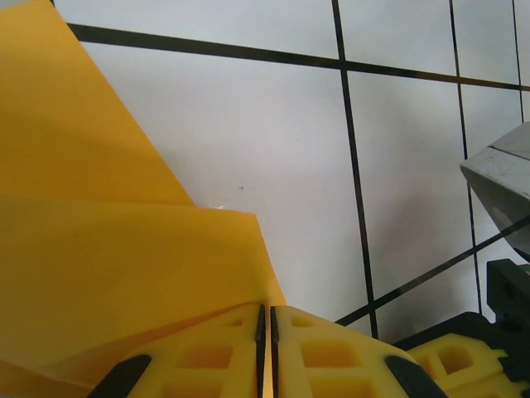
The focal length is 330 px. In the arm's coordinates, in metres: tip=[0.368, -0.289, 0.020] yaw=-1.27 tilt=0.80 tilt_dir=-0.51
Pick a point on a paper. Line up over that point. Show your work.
Paper: at (107, 249)
Spot straight below the gripper: (247, 312)
Offset right in the picture ~ -0.043 m
Offset up in the picture ~ 0.022 m
Picture right, in the arm's axes = (cos(yaw), sin(yaw)) = (cos(-1.27), sin(-1.27)) = (0.296, -0.955)
Picture up, in the arm's axes = (-sin(yaw), cos(yaw)) = (0.955, 0.296)
Move = offset right * picture right + offset up * picture up = -0.043 * (0.296, -0.955) + 0.022 * (0.955, 0.296) = (0.008, 0.048) m
Goal = tip + move = (0.368, -0.289) + (0.008, 0.048) = (0.376, -0.241) m
Length of the move = sqrt(0.008**2 + 0.048**2) = 0.049 m
Already lined up (within 0.02 m)? 0.049 >= 0.02, so no
